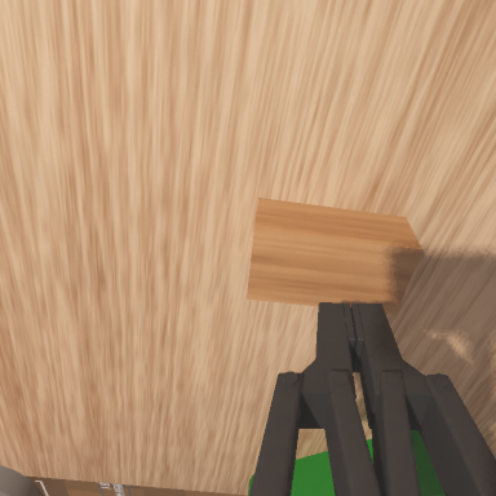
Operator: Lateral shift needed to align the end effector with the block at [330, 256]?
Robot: Left: 0.006 m
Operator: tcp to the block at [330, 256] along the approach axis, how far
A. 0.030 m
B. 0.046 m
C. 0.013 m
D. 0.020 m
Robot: A
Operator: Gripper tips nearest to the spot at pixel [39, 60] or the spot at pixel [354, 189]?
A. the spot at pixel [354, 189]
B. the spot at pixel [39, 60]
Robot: A
